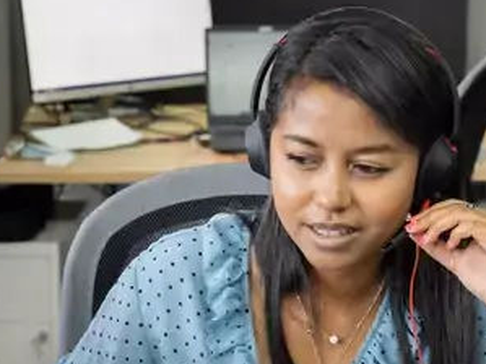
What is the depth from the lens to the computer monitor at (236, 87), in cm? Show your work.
Opposite edges: (243, 26), (243, 151)
Physical size across the line of sight ≈ 27.6 cm
Apparent size = 151 − 26 = 125 px
Focal length ≈ 1240 px
Distance = focal length × physical size ÷ apparent size = 1240 × 27.6 ÷ 125 = 273.8 cm
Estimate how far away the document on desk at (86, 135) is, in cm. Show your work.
Opposite edges: (30, 132), (141, 136)
Physical size across the line of sight ≈ 25.1 cm
Apparent size = √((141 − 30)² + (136 − 132)²) = 111 px
Distance = focal length × physical size ÷ apparent size = 1240 × 25.1 ÷ 111 = 280.4 cm
